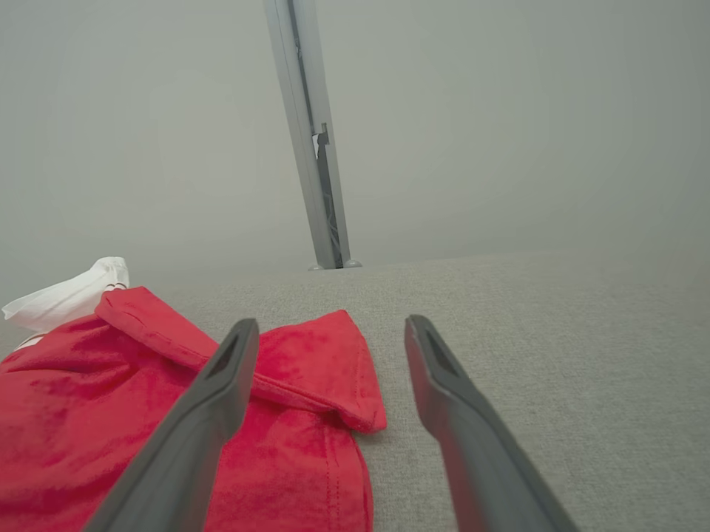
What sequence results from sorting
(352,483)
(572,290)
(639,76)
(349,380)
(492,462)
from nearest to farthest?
(492,462) → (352,483) → (349,380) → (572,290) → (639,76)

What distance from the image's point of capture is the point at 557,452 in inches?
7.69

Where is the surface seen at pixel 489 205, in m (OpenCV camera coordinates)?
(0.232, -0.106, 0.650)

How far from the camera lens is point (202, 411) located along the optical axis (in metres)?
0.070

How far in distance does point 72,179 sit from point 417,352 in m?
0.814

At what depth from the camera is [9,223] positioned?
70.3 cm

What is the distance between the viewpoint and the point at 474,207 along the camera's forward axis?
0.653 m

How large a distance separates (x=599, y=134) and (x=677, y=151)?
125 mm

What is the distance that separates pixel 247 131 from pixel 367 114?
8.01 inches

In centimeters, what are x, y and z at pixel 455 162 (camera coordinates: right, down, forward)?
(16.7, -17.3, 61.8)

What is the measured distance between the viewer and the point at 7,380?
21.9cm

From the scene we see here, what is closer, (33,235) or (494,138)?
(494,138)

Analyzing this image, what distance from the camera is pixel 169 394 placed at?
23.7cm

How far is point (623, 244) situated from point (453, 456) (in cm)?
74.9

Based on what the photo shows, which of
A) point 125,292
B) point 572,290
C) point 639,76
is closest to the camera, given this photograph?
point 125,292

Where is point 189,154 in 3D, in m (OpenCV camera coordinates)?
(-0.293, -0.200, 0.626)

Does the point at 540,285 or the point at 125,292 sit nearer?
the point at 125,292

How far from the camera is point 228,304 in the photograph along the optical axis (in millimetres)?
377

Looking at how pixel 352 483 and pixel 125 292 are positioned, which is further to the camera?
pixel 125 292

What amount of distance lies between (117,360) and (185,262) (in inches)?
19.95

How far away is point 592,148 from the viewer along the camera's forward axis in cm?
59.1

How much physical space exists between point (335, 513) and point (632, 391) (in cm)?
18.9

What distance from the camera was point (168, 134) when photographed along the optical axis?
610 millimetres
